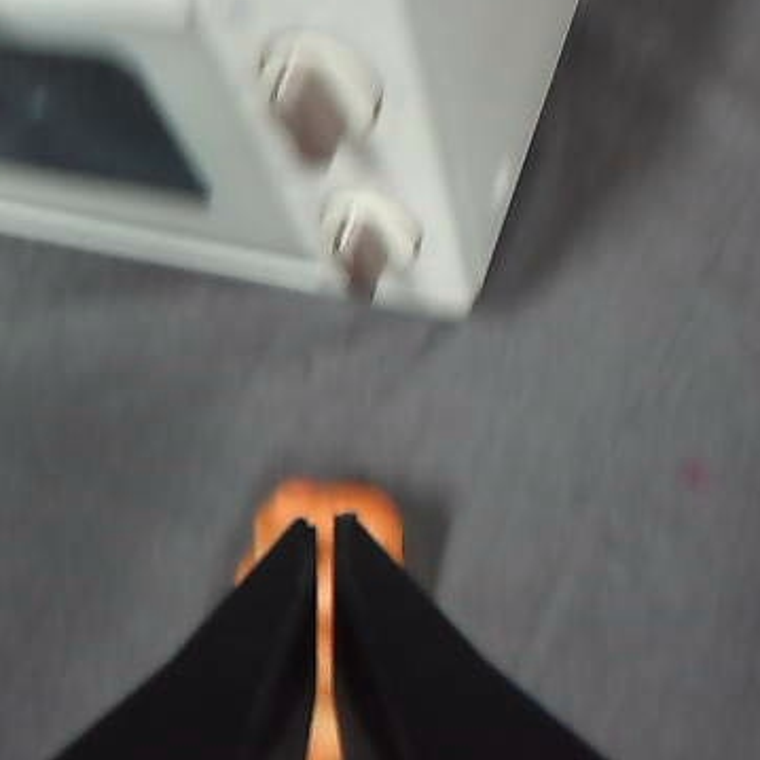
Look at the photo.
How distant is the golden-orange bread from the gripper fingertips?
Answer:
0.225m.
